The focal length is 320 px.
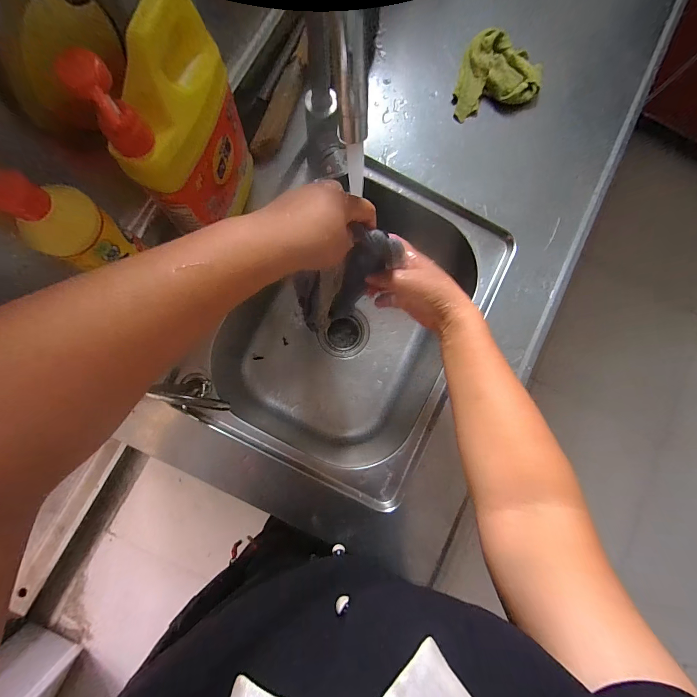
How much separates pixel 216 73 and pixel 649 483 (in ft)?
6.697

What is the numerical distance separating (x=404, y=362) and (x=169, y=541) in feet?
3.628

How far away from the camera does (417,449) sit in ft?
1.550

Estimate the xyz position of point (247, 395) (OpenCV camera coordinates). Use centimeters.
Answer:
(-19.1, 8.9, 60.4)

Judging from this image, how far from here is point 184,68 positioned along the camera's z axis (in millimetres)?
276

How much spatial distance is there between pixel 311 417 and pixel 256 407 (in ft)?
0.349

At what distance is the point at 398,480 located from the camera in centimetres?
46.6

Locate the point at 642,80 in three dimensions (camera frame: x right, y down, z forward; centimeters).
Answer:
(53.2, -48.6, 57.9)

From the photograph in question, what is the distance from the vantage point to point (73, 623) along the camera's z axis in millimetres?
1049

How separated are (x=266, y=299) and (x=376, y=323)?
0.231m

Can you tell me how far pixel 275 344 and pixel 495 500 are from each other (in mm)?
473

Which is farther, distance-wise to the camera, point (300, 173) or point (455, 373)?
point (300, 173)

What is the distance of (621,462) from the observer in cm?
151.0

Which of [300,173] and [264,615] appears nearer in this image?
[264,615]

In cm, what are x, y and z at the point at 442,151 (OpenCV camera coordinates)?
(15.4, -32.2, 52.4)

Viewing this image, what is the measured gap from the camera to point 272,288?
2.080ft

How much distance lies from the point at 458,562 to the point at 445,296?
357 mm

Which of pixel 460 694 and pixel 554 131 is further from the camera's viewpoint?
pixel 554 131

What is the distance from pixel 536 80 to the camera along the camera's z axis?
0.528 m

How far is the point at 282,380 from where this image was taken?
63.4 cm

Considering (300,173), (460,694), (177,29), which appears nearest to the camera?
(460,694)

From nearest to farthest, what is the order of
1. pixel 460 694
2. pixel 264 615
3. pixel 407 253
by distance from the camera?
pixel 460 694
pixel 264 615
pixel 407 253

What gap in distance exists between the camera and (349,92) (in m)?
0.220
